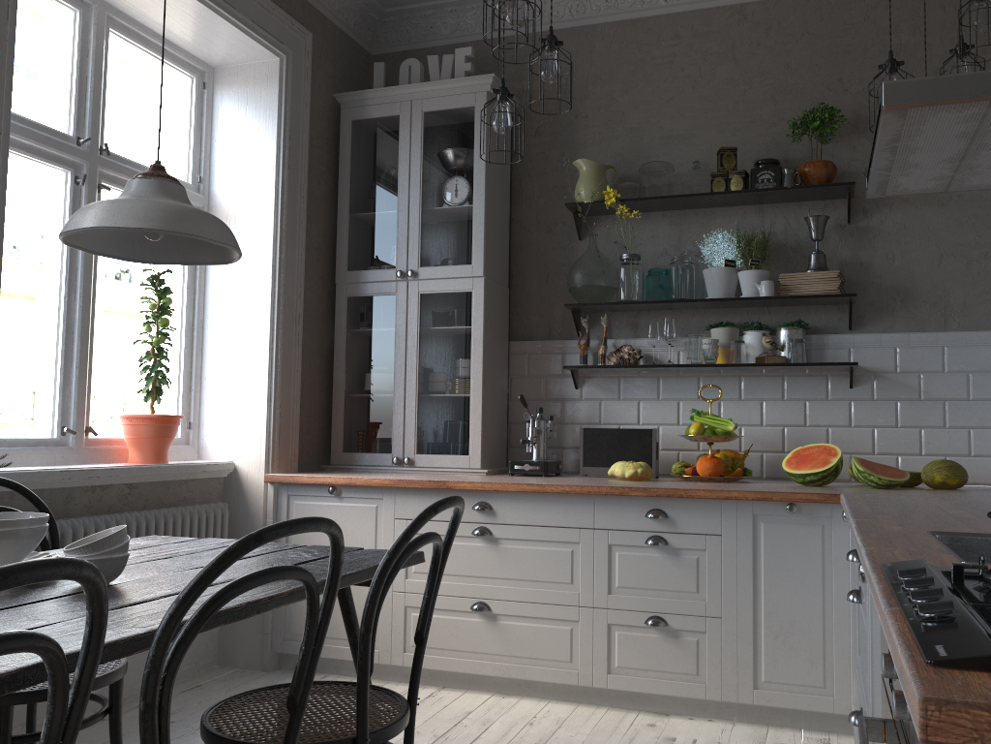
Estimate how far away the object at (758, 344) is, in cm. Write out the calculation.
Edge pixels: (754, 320), (754, 361)
True span ≈ 19.0 cm
Span in the image = 361 - 320 = 41 px
Focal length ≈ 860 px
Distance = focal length × true span / span in the image = 860 × 19.0 / 41 = 398.5 cm
